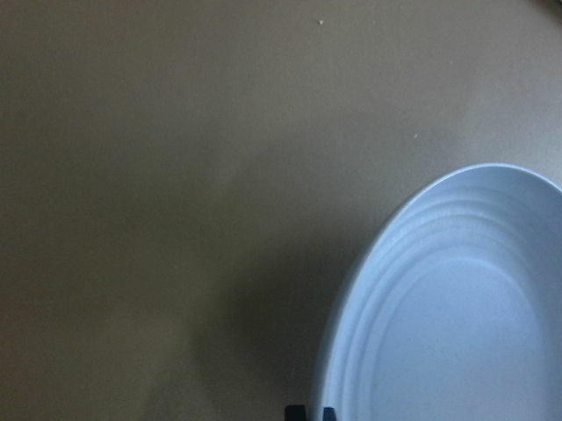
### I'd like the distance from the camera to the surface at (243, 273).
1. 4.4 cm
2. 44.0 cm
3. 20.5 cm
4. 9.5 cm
3

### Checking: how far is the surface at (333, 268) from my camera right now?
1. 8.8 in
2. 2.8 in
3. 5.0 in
1

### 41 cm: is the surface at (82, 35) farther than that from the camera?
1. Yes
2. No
2

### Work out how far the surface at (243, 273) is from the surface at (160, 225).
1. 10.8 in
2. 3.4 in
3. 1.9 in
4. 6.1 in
3

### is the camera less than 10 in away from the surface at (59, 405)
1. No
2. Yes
2

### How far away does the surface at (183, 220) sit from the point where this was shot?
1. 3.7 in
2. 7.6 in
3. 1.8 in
2

